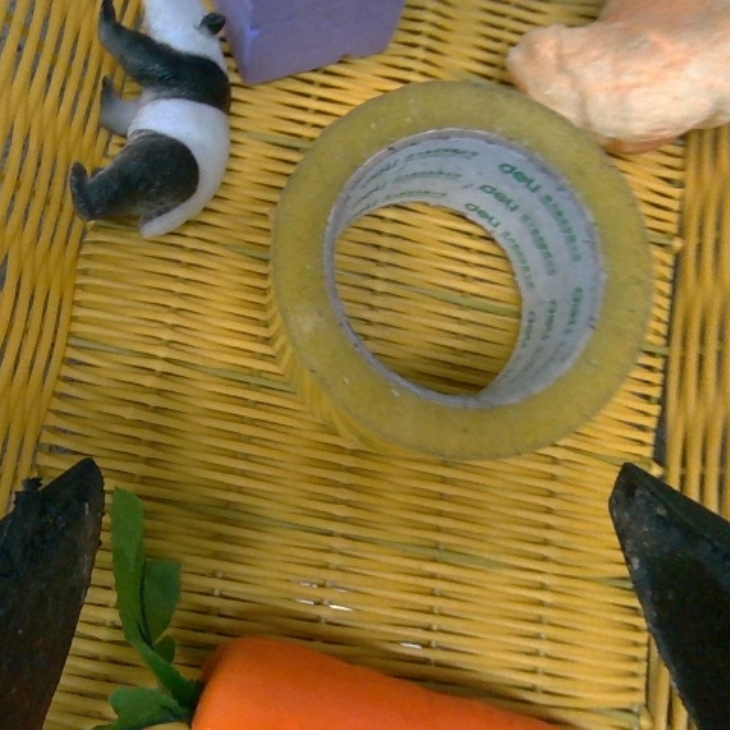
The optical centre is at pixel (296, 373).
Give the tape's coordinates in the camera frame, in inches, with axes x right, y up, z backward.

(2.1, 2.6, -7.1)

